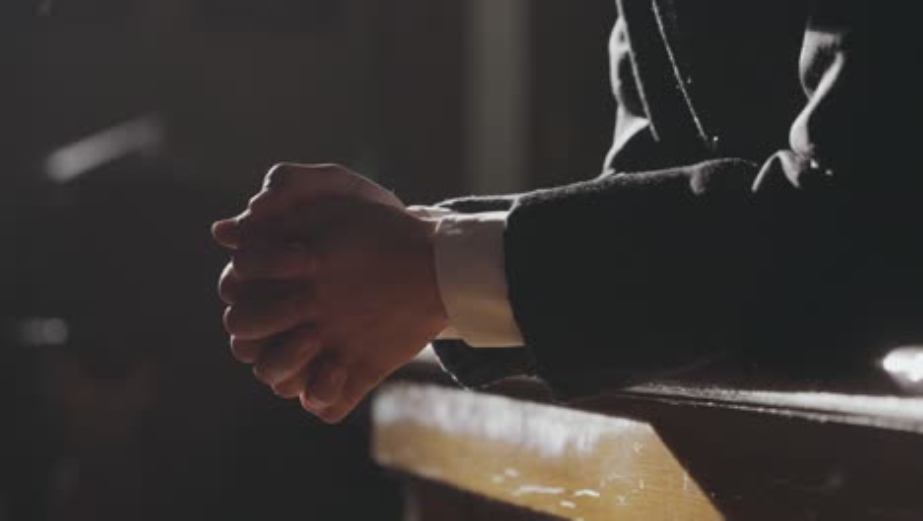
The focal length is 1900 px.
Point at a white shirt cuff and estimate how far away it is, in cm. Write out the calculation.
Location: (474, 277)
Edge pixels: (456, 214), (492, 346)
Size in the image = √((492 − 456)² + (346 − 214)²) = 137 px
Physical size ≈ 7.0 cm
Distance from the camera = focal length × physical size ÷ size in the image = 1900 × 7.0 ÷ 137 = 97.1 cm
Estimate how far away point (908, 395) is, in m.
0.824
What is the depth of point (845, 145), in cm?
92.9
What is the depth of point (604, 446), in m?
1.084
